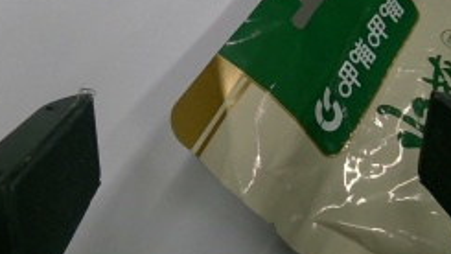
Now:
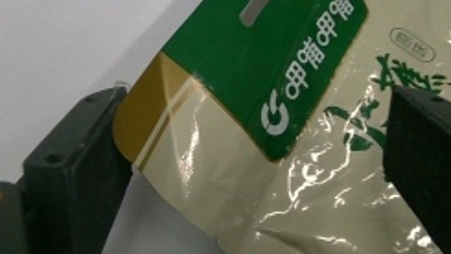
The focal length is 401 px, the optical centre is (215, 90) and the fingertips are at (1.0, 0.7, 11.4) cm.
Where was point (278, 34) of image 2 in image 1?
[330, 35]
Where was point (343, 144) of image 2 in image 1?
[396, 141]
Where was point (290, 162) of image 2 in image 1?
[345, 157]
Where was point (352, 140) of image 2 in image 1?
[405, 138]
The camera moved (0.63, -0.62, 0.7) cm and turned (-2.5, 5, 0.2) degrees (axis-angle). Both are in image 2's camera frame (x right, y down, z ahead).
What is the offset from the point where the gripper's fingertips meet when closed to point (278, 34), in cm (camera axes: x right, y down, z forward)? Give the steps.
Match in image 1: (330, 35)
Lens distortion: small
Without the rotation = (330, 35) rotated by (2.5, -5, -0.2) degrees = (293, 18)
Disparity in y = 18 - 34 = -16 px
Pixels from centre = 18 - 90 = -72 px
Depth = (focal length × move down - pixels from centre × move ahead) / disparity = (401 × (-0.62) - (-72) × 0.7) / (-16) = (-248.62 - (-50.4)) / (-16) = -198.22 / (-16) = 12.4 cm
Right of the camera = (x - centre x) × depth / focal length = (278 - 215) × 12.4 / 401 = 1.9 cm
Down from the camera = (y - centre y) × depth / focal length = (34 - 90) × 12.4 / 401 = -1.7 cm
From the fingertips = (right, down, depth) - fingertips = (1.9, -1.7, 12.4) - (1.0, 0.7, 11.4) = (0.9, -2.4, 1.0) cm
Is that point where the fingertips would close? no
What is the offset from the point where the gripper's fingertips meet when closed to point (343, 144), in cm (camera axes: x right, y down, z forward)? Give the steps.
Match in image 1: (396, 141)
Lens distortion: small
Without the rotation = (396, 141) rotated by (2.5, -5, -0.2) degrees = (355, 121)
Disparity in y = 121 - 144 = -23 px
Pixels from centre = 121 - 90 = 31 px
Depth = (focal length × move down - pixels from centre × move ahead) / disparity = (401 × (-0.62) - 31 × 0.7) / (-23) = (-248.62 - 21.7) / (-23) = -270.32 / (-23) = 11.8 cm
Right of the camera = (x - centre x) × depth / focal length = (343 - 215) × 11.8 / 401 = 3.8 cm
Down from the camera = (y - centre y) × depth / focal length = (144 - 90) × 11.8 / 401 = 1.6 cm
From the fingertips = (right, down, depth) - fingertips = (3.8, 1.6, 11.8) - (1.0, 0.7, 11.4) = (2.8, 0.9, 0.4) cm
Is that point where the fingertips would close? maybe
